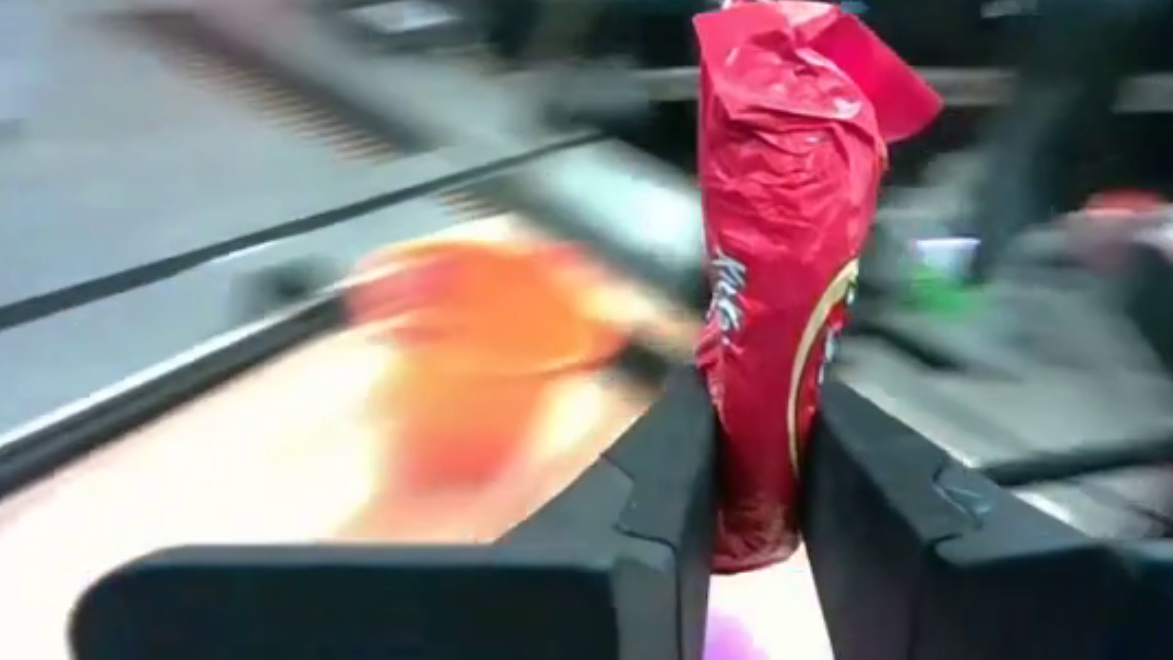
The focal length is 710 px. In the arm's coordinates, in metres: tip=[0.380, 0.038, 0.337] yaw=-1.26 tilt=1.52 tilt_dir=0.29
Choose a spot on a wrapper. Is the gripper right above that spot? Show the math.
Wrapper: at (783, 134)
Where the gripper would land: (754, 396)
Error right in the image ≈ -0.017 m (as if seen from straight overhead; perspective puts the point's pixel right of the landing spot)
Error up in the image ≈ -0.009 m (as if seen from straight overhead; perspective puts the point's pixel above the landing spot)
Image right, in the arm's axes = (cos(yaw), sin(yaw)) = (cos(-1.26), sin(-1.26)) = (0.306, -0.952)
Image up, in the arm's axes = (-sin(yaw), cos(yaw)) = (0.952, 0.306)
Move = error right × image right + error up × image up = -0.017 × (0.306, -0.952) + (-0.009) × (0.952, 0.306) = (-0.014, 0.013) m
Target = tip + move = (0.380, 0.038) + (-0.014, 0.013) = (0.366, 0.051) m
Distance to move = √((-0.014)² + 0.013²) = 0.019 m
Lined up (within 0.02 m)? 0.019 < 0.02, so yes
